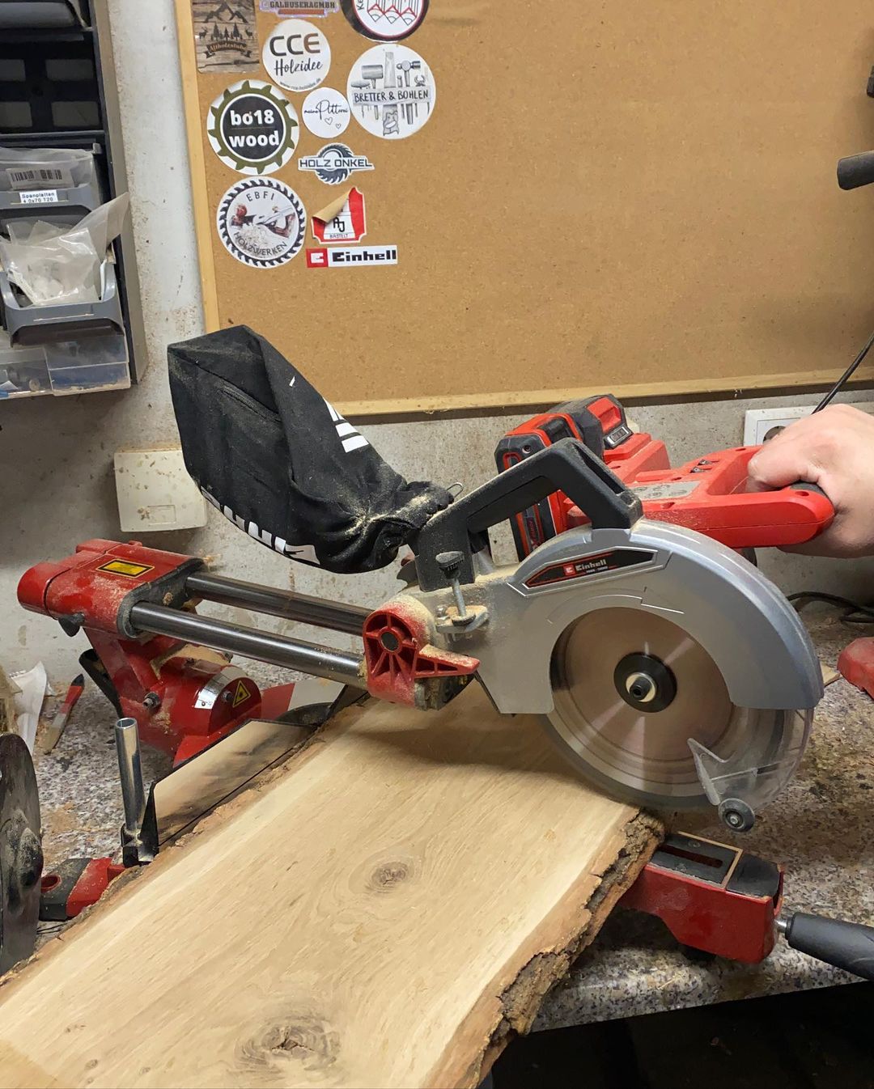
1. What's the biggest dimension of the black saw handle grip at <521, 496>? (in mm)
159 millimetres
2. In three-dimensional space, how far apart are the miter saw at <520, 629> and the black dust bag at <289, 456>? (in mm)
240 millimetres
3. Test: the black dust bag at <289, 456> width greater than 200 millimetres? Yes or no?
No
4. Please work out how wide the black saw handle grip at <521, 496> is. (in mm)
33 millimetres
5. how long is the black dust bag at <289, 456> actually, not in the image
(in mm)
258 millimetres
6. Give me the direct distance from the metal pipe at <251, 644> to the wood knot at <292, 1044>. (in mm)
394 millimetres
